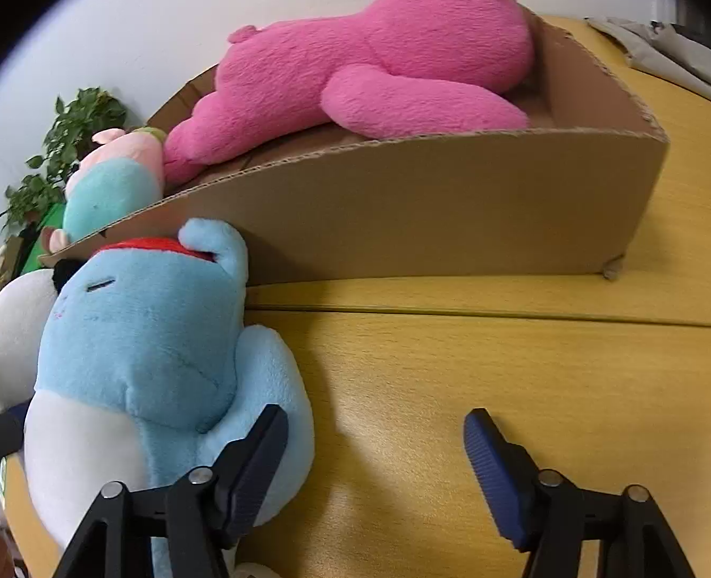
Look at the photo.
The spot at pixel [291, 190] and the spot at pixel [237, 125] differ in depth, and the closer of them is the spot at pixel [291, 190].
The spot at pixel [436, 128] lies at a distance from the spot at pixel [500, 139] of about 10.5 cm.
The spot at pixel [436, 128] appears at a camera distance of 17.3 cm.
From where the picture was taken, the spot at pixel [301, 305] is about 17.5 cm away.
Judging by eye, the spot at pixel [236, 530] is 6.0 cm from the camera.
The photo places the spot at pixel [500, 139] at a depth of 8.2 cm.
